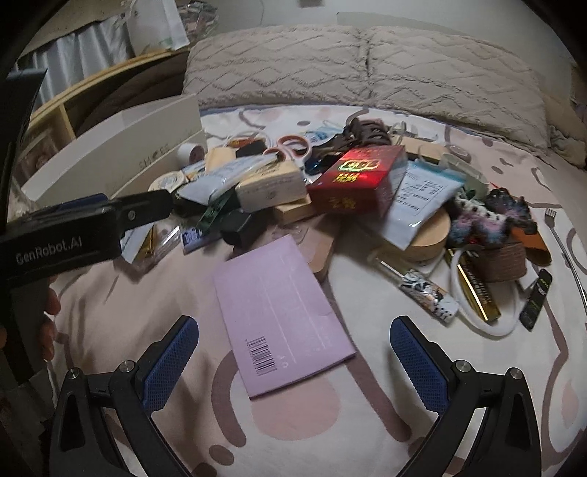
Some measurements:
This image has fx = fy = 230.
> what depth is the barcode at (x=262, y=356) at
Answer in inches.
~4.6 inches
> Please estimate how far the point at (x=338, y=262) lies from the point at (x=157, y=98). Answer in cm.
~83.2 centimeters
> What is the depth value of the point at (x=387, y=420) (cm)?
~8.9 centimeters
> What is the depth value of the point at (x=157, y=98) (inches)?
~21.2 inches
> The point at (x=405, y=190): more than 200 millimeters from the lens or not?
no
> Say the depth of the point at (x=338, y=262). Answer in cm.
~16.5 centimeters
